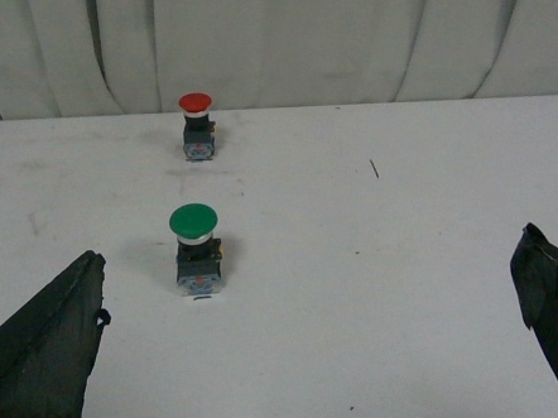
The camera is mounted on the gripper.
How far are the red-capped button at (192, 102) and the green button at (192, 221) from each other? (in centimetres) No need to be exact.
Approximately 21 cm
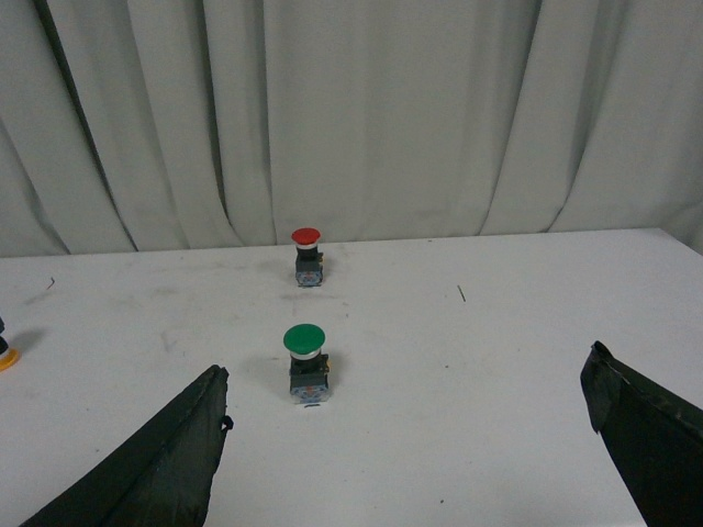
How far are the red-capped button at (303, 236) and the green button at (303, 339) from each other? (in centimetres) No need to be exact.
Approximately 21 cm
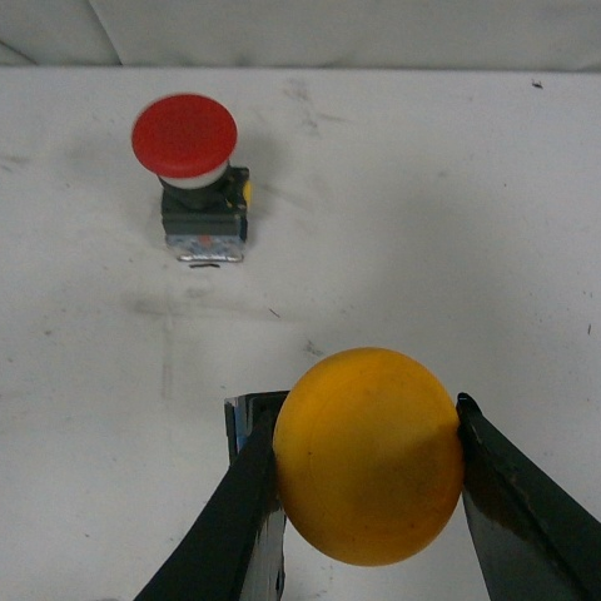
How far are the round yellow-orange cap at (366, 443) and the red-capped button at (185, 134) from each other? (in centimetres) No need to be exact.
Approximately 14 cm
